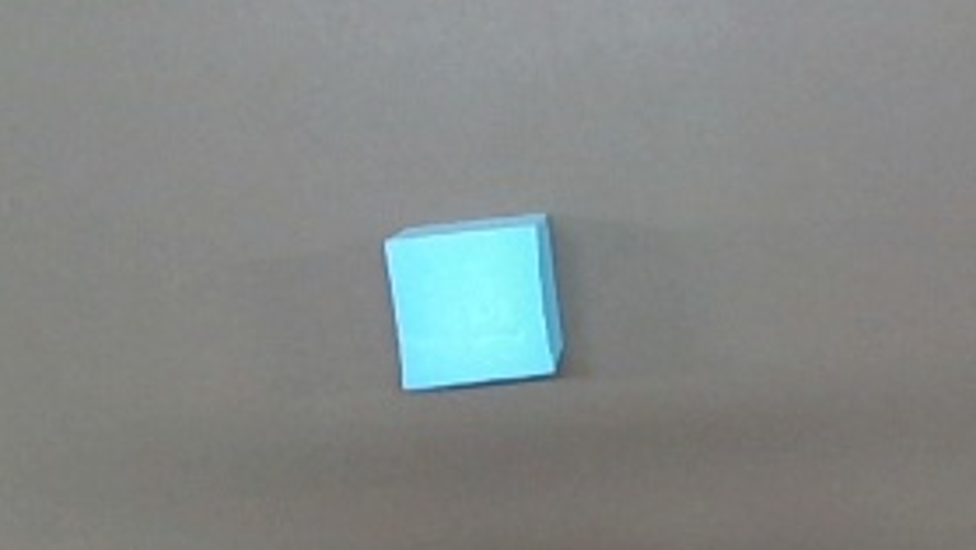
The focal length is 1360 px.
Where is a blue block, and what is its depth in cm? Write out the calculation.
Position in the image: (474, 285)
Endpoints: (465, 221), (483, 381)
Size in the image = sqrt((483 - 465)^2 + (381 - 221)^2) = 161 px
Actual size ≈ 6.5 cm
Depth = focal length * actual size / size in the image = 1360 * 6.5 / 161 = 54.9 cm
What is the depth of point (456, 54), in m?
0.579
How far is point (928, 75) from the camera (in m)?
0.579
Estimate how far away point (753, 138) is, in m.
0.583
